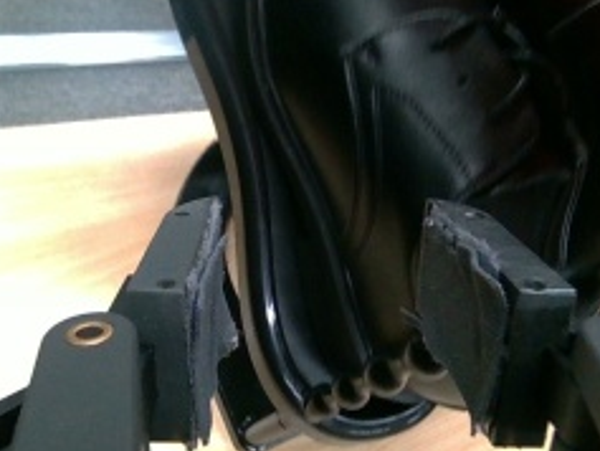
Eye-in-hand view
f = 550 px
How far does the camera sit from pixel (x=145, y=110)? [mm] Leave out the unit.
1238
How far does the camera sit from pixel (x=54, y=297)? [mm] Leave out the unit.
341
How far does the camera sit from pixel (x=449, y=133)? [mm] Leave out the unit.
196
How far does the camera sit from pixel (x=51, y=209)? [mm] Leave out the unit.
368
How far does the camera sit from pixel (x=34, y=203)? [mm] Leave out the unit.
364
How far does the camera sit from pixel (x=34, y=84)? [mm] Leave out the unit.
1155
